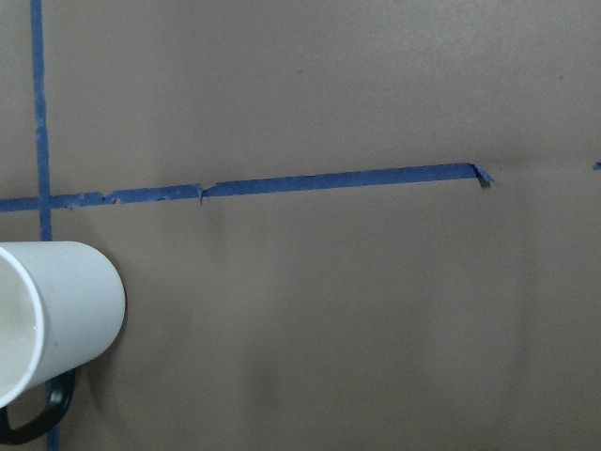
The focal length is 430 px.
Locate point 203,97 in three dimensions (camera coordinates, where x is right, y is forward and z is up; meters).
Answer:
(-0.069, 0.306, 0.089)

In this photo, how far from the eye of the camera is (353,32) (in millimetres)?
287

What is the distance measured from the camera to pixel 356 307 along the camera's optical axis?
285 millimetres

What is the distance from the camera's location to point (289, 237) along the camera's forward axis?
0.963ft

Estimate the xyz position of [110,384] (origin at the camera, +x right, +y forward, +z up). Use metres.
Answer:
(-0.140, 0.317, -0.118)

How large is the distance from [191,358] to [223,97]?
185mm

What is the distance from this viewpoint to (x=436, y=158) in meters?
0.276

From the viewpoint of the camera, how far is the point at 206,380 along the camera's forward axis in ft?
0.996

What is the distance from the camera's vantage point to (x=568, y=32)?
0.262 m

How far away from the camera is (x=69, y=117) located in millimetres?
326

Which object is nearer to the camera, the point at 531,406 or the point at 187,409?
the point at 531,406

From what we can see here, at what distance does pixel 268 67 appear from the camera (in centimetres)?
29.8

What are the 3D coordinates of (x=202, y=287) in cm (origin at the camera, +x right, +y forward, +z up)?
(-7.0, 30.5, -4.5)

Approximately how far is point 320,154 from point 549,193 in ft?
0.470

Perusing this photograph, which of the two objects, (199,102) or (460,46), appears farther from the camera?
(199,102)

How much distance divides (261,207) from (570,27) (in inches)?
8.73

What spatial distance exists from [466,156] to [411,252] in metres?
0.069

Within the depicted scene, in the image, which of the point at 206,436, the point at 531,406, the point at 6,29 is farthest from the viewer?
the point at 6,29

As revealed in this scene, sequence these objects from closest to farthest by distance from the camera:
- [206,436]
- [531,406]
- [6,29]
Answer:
[531,406], [206,436], [6,29]

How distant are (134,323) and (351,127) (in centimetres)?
20.7

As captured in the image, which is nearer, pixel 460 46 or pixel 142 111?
pixel 460 46

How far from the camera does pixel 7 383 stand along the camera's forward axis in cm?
26.0

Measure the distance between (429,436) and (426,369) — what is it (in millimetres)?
42
